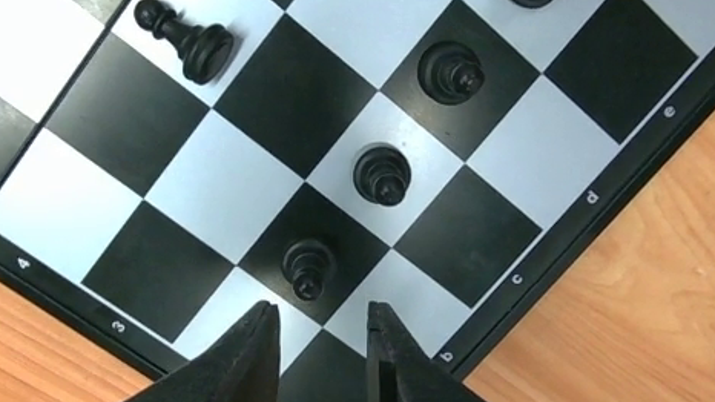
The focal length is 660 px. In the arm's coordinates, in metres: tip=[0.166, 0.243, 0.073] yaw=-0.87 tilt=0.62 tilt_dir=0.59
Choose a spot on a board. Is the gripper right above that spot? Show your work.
Board: at (121, 181)
Where the gripper would land: (317, 265)
Offset right in the picture ≈ -0.052 m
Offset up in the picture ≈ 0.025 m
Picture right, in the arm's axes = (cos(yaw), sin(yaw)) = (cos(-0.87), sin(-0.87)) = (0.645, -0.764)
Picture up, in the arm's axes = (-sin(yaw), cos(yaw)) = (0.764, 0.645)
Move = offset right * picture right + offset up * picture up = -0.052 * (0.645, -0.764) + 0.025 * (0.764, 0.645) = (-0.014, 0.056) m
Goal = tip + move = (0.166, 0.243) + (-0.014, 0.056) = (0.152, 0.299) m
Distance to move = sqrt((-0.014)^2 + 0.056^2) = 0.058 m
Lined up (within 0.02 m)? 0.058 >= 0.02, so no
